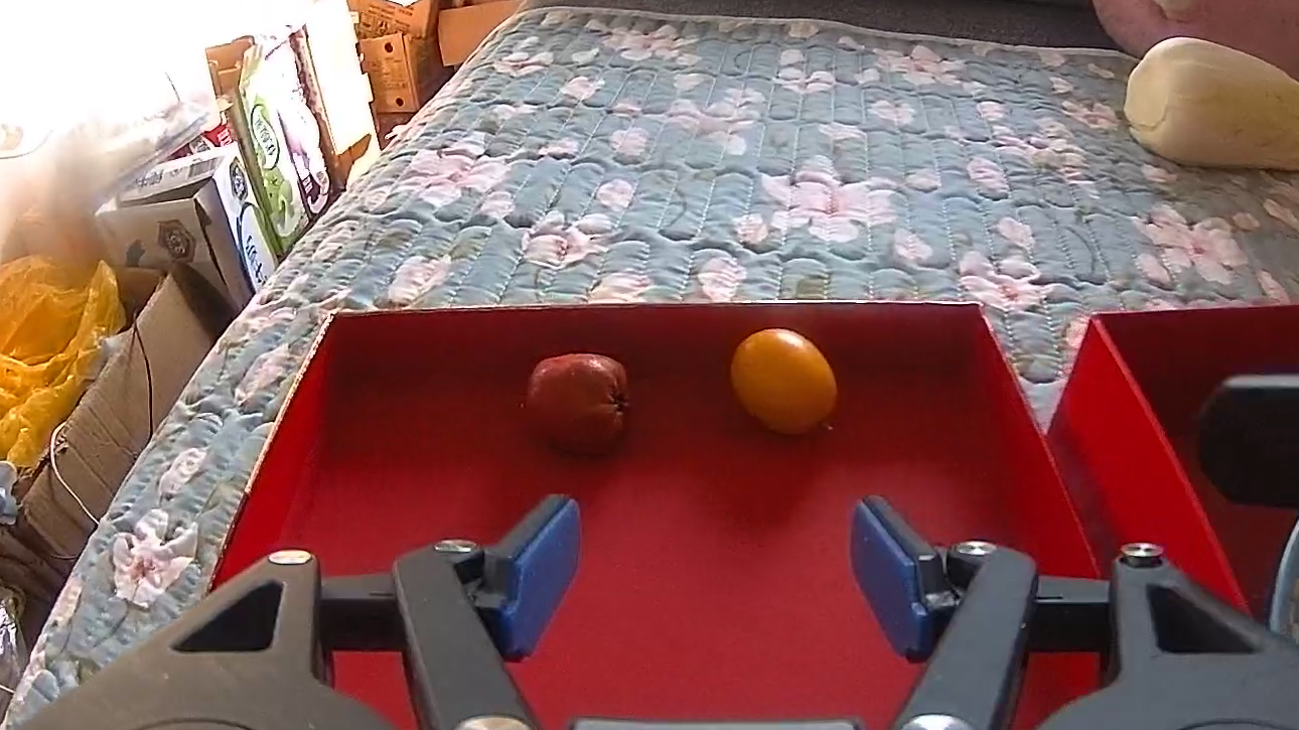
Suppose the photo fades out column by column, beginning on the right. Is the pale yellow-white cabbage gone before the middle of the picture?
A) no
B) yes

B)

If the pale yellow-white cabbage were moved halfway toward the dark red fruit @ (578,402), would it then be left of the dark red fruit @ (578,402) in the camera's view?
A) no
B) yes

A)

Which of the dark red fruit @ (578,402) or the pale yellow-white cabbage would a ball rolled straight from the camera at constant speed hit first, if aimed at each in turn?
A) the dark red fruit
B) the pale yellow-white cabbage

A)

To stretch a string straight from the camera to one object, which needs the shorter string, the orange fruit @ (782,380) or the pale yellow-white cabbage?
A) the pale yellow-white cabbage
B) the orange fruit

B)

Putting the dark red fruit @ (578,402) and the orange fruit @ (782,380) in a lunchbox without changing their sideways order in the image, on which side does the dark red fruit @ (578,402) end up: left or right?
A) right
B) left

B)

